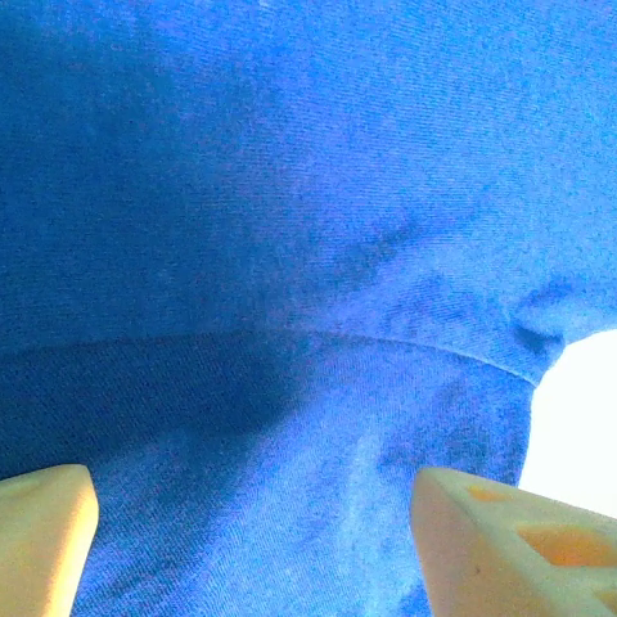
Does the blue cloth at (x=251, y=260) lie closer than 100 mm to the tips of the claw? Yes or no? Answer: Yes
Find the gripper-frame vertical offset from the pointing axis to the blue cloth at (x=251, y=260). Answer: Up: 37 mm
